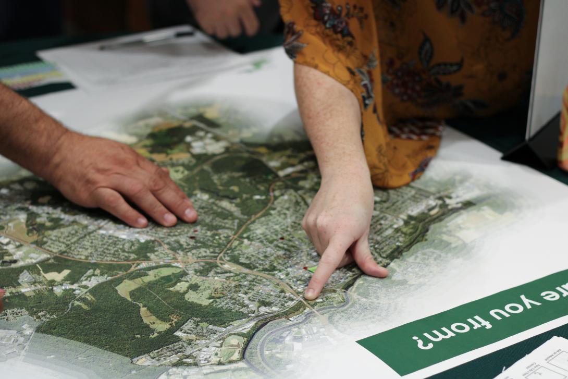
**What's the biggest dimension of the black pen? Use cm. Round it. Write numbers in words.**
Fifteen centimetres.

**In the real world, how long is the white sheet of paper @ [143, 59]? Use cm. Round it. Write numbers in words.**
Twenty-eight centimetres.

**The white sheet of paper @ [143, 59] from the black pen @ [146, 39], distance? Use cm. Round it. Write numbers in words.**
Seven centimetres.

